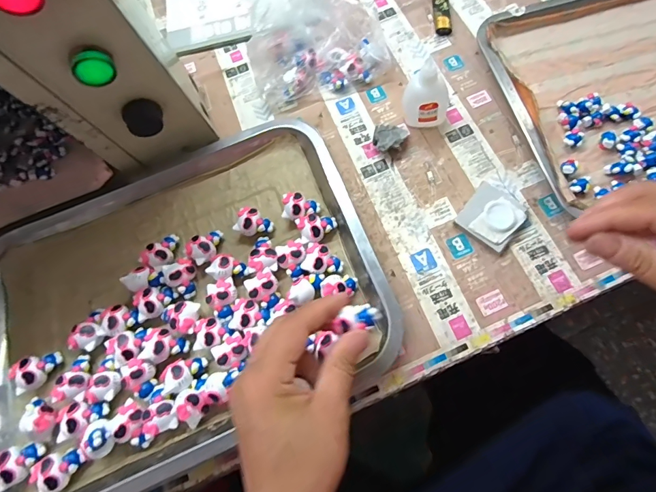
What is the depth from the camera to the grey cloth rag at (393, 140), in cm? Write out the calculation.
Edge pixels: (372, 135), (409, 135)
Actual size parallel to the image plane ≈ 3.7 cm
Apparent size = 409 - 372 = 37 px
Focal length ≈ 400 px
Distance = focal length · actual size / apparent size = 400 · 3.7 / 37 = 40.0 cm
